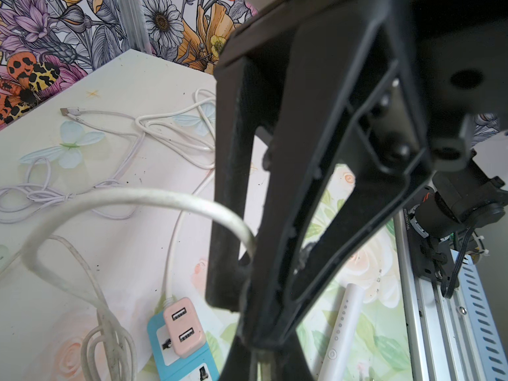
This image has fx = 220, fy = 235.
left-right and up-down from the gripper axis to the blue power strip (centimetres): left: 8 / down: 17
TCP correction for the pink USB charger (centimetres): left: 7 / down: 11
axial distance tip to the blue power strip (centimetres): 5
